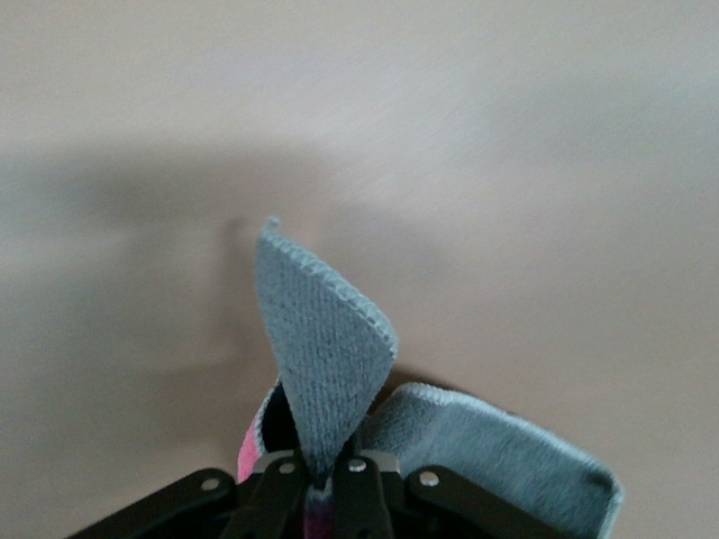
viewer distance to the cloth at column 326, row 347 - 0.12 metres
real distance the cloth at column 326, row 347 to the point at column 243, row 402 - 0.08 metres
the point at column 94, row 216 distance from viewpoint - 0.16 metres
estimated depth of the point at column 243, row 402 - 0.19 metres
